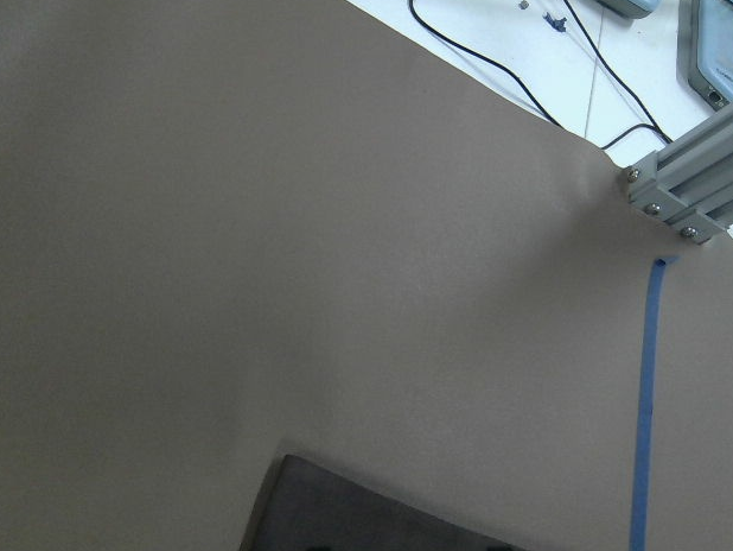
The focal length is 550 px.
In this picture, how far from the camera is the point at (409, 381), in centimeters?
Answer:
25.7 centimeters.
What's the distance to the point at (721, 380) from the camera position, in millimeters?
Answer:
339 millimeters.
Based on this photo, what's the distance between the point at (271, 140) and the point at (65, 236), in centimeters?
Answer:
10.5 centimeters.
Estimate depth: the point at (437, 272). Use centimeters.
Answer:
28.7 centimeters.
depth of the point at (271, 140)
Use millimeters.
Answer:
278 millimeters.
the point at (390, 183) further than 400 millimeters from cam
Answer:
No.
